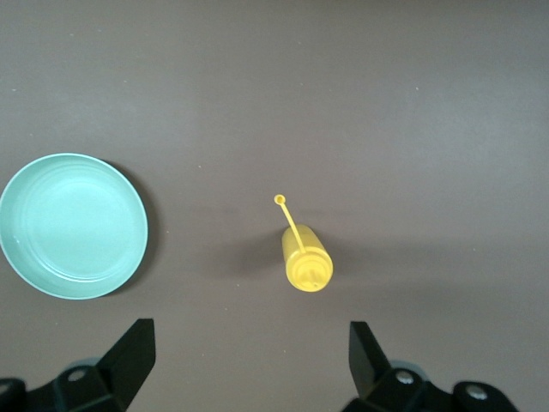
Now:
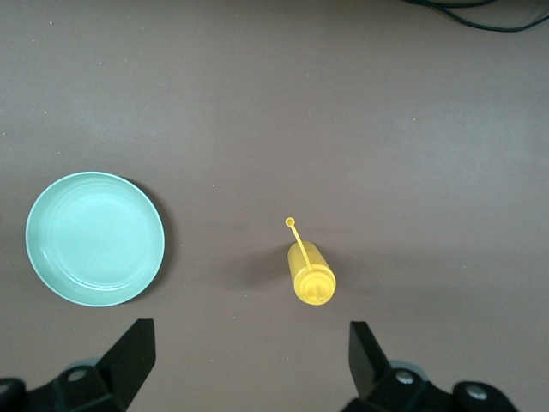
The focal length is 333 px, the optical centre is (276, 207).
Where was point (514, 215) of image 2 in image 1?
[528, 192]
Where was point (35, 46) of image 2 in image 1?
out of view
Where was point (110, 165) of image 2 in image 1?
[87, 146]
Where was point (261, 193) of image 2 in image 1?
[251, 174]
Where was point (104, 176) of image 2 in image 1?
[80, 158]
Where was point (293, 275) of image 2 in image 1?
[286, 260]
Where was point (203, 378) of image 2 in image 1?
[195, 373]
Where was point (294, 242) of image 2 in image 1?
[288, 225]
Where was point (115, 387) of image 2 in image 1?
on the gripper
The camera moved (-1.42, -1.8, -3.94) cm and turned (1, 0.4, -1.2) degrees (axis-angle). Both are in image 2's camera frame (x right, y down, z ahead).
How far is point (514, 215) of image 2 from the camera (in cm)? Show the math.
In image 1: (528, 192)
Lens distortion: small
Corrected for the turn = (528, 192) rotated by (-1, -0.4, 1.2) degrees = (524, 203)
Disparity in y = 203 - 215 = -12 px
Pixels from centre = 203 - 207 = -4 px
Depth = (focal length * move down - pixels from centre * move ahead) / disparity = (333 * (-1.8) - (-4) * (-3.94)) / (-12) = (-599.4 - 15.76) / (-12) = -615.16 / (-12) = 51.3 cm
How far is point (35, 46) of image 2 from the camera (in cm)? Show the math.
In image 1: out of view, so can't triangulate
Depth: about 47.2 cm
